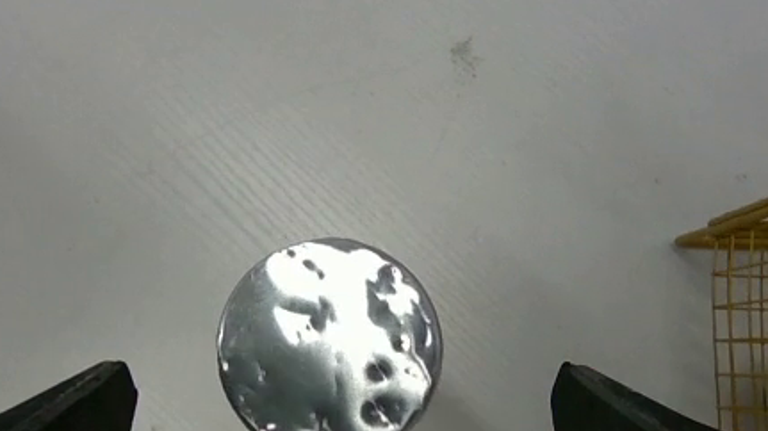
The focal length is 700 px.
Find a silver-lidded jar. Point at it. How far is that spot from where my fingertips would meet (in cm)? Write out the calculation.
Where the fingertips would meet: at (337, 377), depth ~ 14.9 cm
Silver-lidded jar: at (330, 339), depth ~ 17.2 cm
Ahead = object depth - fingertip depth = 17.2 - 14.9 = 2.3 cm
Right of the fingertips ~ -0.2 cm
Down from the fingertips ~ -0.6 cm
Total distance = sqrt(ahead**2 + right**2 + down**2) = sqrt(2.3**2 + (-0.2)**2 + (-0.6)**2) = 2.4 cm
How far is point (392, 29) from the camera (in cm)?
33.8
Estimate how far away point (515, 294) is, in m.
0.322
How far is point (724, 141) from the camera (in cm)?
32.6
